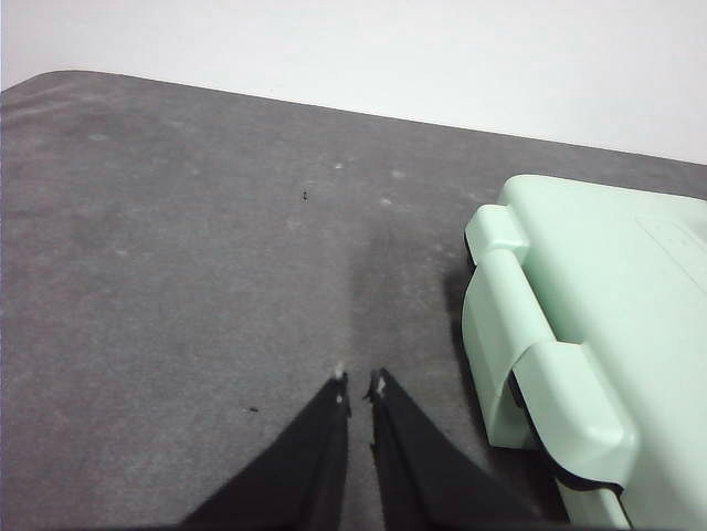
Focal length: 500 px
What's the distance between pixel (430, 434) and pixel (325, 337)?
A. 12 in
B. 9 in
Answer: B
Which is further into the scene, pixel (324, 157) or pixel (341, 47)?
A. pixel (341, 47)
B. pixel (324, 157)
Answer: A
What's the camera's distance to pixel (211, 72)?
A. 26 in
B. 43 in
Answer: A
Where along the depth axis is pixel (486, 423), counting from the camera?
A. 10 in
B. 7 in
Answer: A
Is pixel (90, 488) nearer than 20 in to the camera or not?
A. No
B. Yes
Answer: B
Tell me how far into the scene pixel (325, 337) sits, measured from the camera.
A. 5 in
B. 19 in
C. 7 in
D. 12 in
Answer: D
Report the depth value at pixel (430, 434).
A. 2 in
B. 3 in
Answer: B
